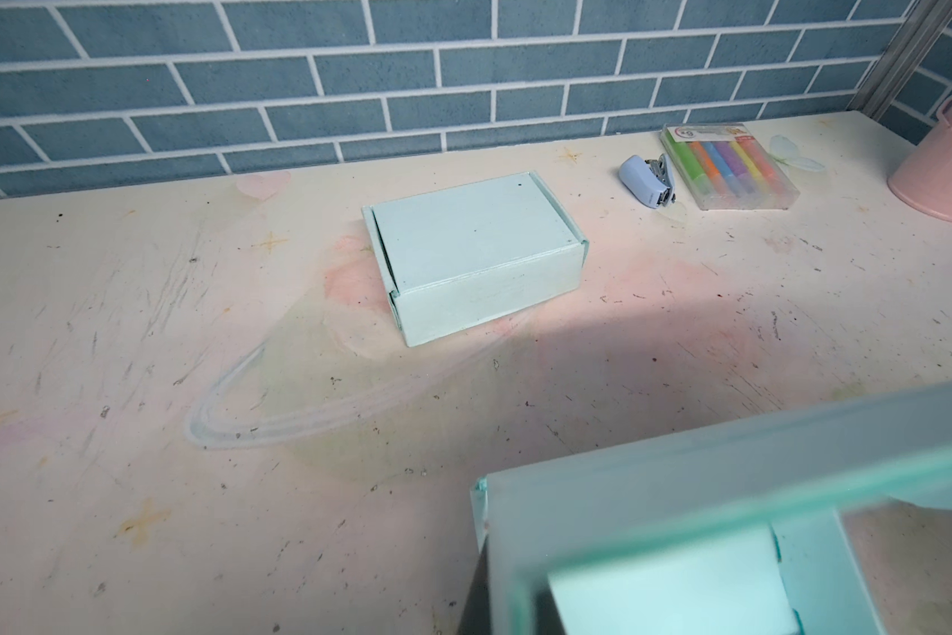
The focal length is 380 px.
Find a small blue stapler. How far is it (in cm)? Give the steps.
Pixel: (646, 176)
Opposite edges: (645, 161), (647, 206)
Apparent span = √((647 − 645)² + (206 − 161)²) = 45 px
True span ≈ 4.4 cm
Depth = focal length × true span ÷ apparent span = 380 × 4.4 ÷ 45 = 37.2 cm
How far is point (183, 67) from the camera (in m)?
0.37
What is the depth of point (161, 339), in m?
0.28
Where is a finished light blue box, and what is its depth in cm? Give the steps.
Pixel: (481, 249)
Opposite edges: (382, 278), (571, 219)
Apparent span = √((571 − 382)² + (278 − 219)²) = 198 px
True span ≈ 15.6 cm
Depth = focal length × true span ÷ apparent span = 380 × 15.6 ÷ 198 = 29.9 cm
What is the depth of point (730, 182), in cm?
40.3
